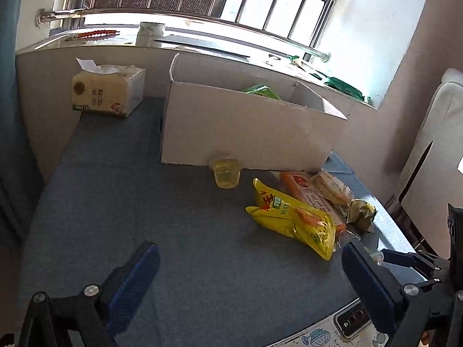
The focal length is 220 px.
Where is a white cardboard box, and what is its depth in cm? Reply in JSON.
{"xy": [209, 123], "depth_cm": 27.5}
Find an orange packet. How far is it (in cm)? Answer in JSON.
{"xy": [299, 185], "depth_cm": 33.5}
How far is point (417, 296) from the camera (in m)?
0.057
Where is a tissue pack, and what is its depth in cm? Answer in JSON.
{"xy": [112, 89], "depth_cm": 31.0}
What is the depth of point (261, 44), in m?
0.965
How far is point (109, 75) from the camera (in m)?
0.295
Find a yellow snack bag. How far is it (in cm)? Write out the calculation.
Pixel: (279, 212)
Endpoints: (255, 198), (334, 241)
Span in pixels = √((334 - 255)² + (241 - 198)²) = 90 px
Actual span ≈ 11.2 cm
Distance from the camera = focal length × actual span / span in pixels = 220 × 11.2 / 90 = 27.4 cm
